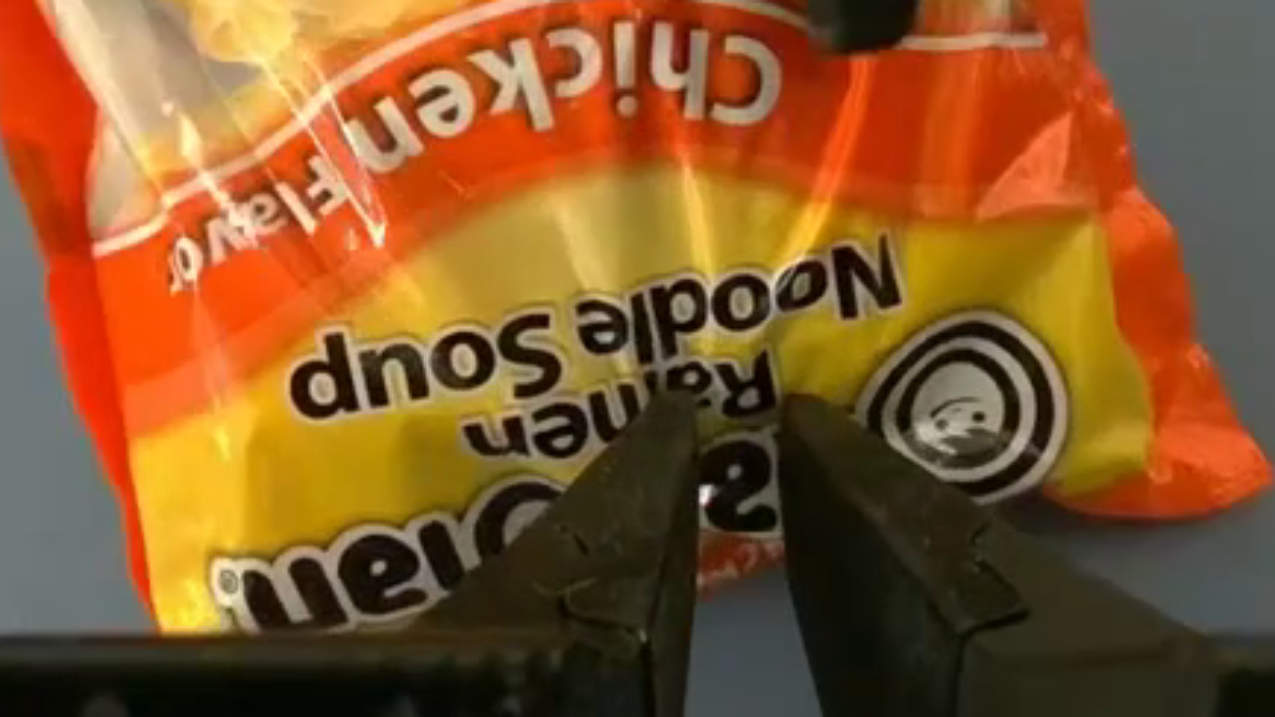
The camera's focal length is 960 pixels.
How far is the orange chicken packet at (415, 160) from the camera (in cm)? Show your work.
Physical span ≈ 11.1 cm
Edge pixels: (31, 211), (1097, 72)
Span in the image = √((1097 − 31)² + (211 − 72)²) = 1075 px
Depth = focal length × physical span / span in the image = 960 × 11.1 / 1075 = 9.9 cm
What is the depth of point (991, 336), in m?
0.10
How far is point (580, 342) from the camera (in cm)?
9.2
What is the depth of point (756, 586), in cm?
11.8
